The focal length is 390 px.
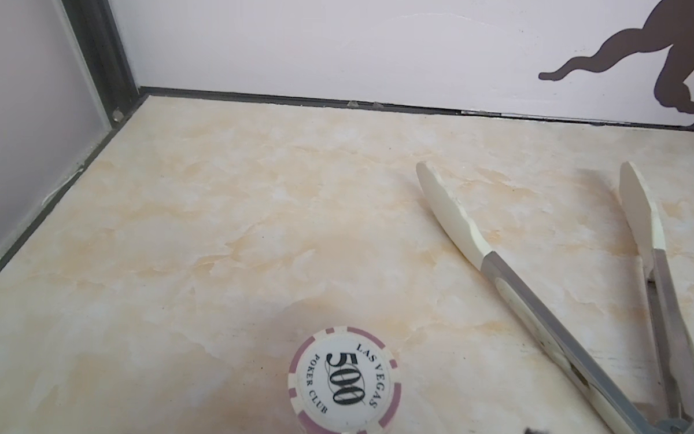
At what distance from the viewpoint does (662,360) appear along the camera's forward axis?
0.693 ft

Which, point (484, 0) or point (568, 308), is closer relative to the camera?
point (568, 308)

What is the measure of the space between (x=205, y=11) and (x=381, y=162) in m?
0.24

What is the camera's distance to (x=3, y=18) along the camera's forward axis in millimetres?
306

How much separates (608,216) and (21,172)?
1.590 feet

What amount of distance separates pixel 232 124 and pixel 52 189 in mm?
180

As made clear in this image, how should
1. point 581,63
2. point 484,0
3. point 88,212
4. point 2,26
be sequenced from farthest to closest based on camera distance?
point 581,63, point 484,0, point 2,26, point 88,212

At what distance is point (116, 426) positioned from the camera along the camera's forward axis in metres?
0.18

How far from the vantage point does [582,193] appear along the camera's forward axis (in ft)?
1.06

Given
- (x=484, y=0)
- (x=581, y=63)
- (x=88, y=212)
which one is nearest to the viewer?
(x=88, y=212)

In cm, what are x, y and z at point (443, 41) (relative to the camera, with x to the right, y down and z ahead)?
(9.7, -16.5, 40.9)

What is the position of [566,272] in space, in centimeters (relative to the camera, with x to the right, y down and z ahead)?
(14.5, 3.5, 26.3)

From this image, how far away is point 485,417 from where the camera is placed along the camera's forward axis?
0.634 ft

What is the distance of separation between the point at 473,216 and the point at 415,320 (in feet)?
0.34

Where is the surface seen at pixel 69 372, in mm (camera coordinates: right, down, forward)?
(-148, 78, 196)

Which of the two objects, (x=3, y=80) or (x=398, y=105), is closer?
(x=3, y=80)

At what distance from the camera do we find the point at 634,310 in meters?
0.24

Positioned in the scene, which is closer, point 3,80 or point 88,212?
point 88,212

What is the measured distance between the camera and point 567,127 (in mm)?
397

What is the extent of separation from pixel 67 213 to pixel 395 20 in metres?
0.33

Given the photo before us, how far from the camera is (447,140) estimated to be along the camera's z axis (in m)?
0.37

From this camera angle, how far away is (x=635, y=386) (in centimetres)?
20.9

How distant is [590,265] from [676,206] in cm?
11.3
